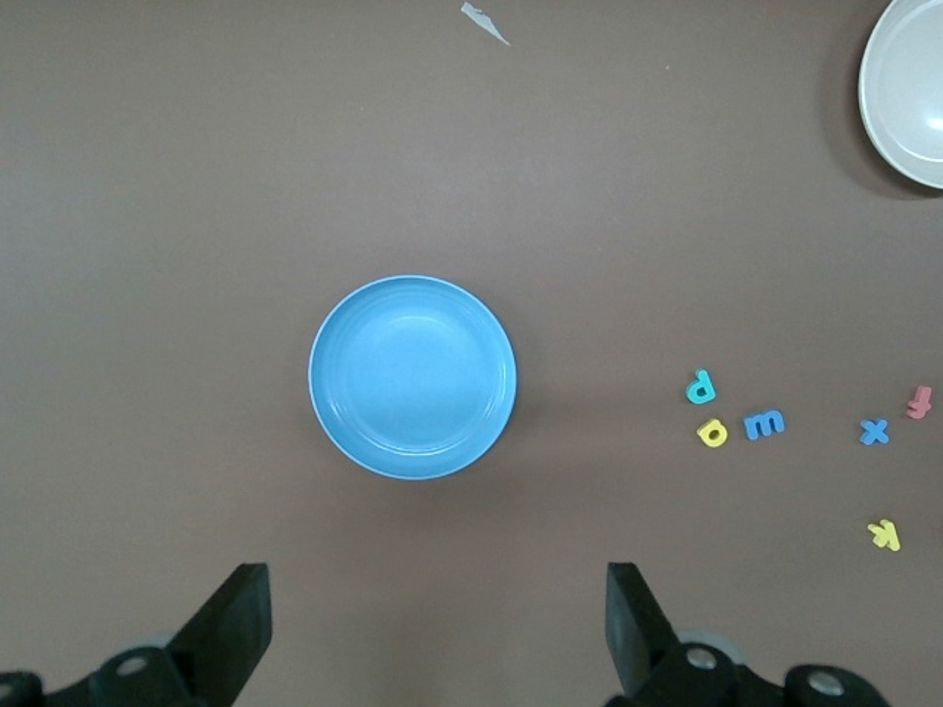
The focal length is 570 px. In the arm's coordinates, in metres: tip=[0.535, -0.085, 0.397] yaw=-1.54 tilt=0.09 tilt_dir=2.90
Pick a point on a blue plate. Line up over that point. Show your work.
Blue plate: at (414, 377)
Spot straight below the gripper: (475, 353)
Gap right in the picture ≈ -0.060 m
Gap up in the picture ≈ -0.023 m
Picture right, in the arm's axes = (cos(yaw), sin(yaw)) = (cos(-1.54), sin(-1.54)) = (0.031, -1.000)
Picture up, in the arm's axes = (-sin(yaw), cos(yaw)) = (1.000, 0.031)
Move = gap right × picture right + gap up × picture up = -0.060 × (0.031, -1.000) + (-0.023) × (1.000, 0.031) = (-0.025, 0.059) m
New position = tip + move = (0.535, -0.085) + (-0.025, 0.059) = (0.510, -0.026) m
Length of the move = √((-0.025)² + 0.059²) = 0.064 m
Lined up already (within 0.02 m)? 0.064 ≥ 0.02, so no
